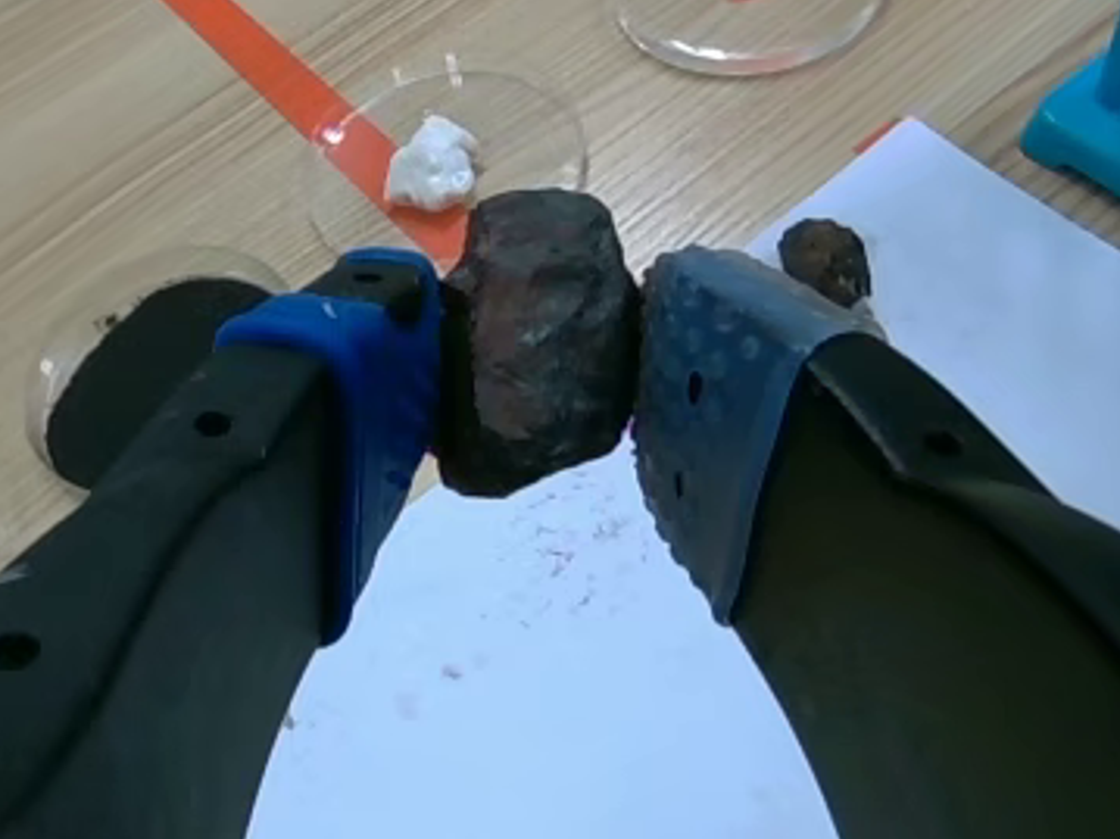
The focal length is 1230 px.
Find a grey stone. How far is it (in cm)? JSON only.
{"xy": [538, 382], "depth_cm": 12.4}
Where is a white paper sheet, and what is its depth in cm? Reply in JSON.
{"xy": [547, 809], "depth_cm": 27.3}
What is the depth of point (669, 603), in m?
0.30
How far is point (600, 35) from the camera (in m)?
0.42
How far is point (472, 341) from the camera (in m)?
0.13
